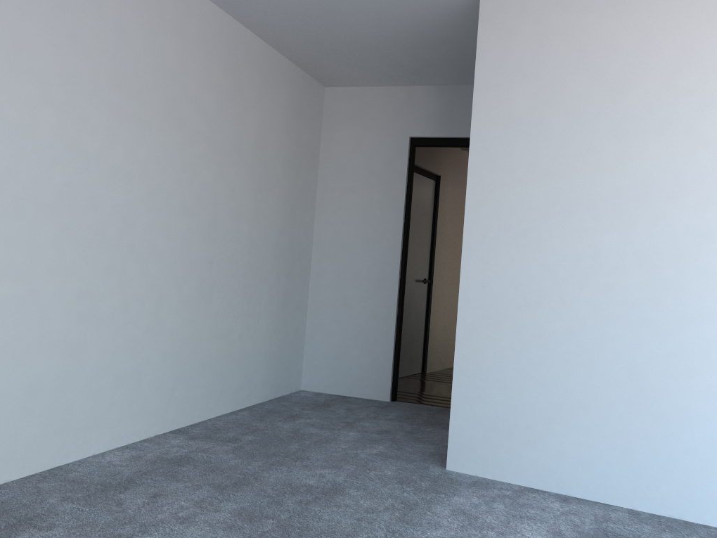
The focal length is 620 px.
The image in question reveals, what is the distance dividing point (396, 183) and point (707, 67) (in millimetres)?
2622

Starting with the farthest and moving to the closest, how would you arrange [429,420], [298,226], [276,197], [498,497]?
[298,226] > [276,197] > [429,420] > [498,497]

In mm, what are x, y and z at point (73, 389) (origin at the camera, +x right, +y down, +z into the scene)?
(-1303, 556, 3012)

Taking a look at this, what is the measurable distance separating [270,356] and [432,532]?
250 cm

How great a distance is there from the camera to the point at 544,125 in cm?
298

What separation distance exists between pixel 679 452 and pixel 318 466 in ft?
5.57

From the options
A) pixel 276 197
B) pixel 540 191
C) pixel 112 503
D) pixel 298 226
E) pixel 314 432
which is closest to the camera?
pixel 112 503

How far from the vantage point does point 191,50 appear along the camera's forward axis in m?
3.60

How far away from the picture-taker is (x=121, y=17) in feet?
10.2

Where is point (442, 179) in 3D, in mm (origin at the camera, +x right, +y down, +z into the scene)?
(898, -955, 6546)

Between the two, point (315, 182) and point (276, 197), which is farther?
point (315, 182)

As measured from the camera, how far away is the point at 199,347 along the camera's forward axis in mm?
3862

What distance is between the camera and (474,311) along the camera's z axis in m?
3.12

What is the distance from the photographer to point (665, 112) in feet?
8.83

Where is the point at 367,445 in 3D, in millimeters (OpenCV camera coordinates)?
(56, 1005, 3549)

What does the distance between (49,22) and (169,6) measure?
0.80 meters

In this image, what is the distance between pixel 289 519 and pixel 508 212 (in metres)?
1.73

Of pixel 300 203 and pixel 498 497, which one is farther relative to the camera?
pixel 300 203

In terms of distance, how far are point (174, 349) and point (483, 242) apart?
185cm

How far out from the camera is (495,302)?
121 inches

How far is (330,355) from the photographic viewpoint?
16.6 feet

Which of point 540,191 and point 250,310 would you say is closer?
point 540,191

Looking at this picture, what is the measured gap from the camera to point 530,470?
2.93m
